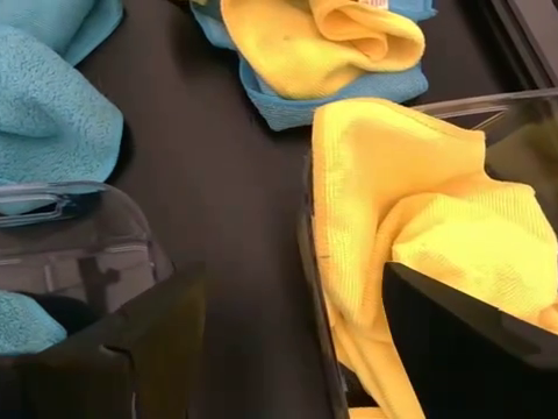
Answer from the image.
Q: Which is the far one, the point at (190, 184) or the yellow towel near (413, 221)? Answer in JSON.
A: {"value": "point at (190, 184)"}
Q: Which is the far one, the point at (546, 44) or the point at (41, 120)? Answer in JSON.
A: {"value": "point at (546, 44)"}
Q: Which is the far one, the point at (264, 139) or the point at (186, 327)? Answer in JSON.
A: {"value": "point at (264, 139)"}
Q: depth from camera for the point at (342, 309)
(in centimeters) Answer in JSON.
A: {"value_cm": 19.5}
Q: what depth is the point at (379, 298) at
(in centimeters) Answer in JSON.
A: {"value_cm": 20.3}
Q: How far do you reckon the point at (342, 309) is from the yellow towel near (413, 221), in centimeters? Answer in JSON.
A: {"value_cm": 6.0}
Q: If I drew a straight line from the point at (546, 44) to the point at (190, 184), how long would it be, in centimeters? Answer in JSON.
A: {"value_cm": 31.7}
